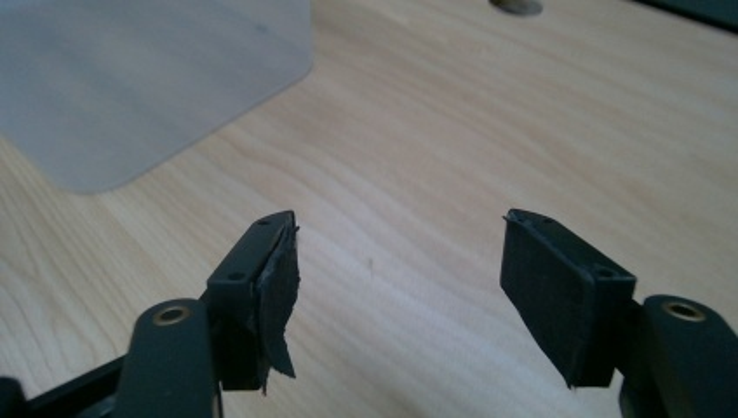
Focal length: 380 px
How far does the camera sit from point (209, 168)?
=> 20.6 cm
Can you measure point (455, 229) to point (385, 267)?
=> 4.2 cm
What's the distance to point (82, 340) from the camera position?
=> 15.0 cm
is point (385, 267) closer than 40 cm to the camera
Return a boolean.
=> true
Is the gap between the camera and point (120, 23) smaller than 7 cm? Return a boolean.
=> false
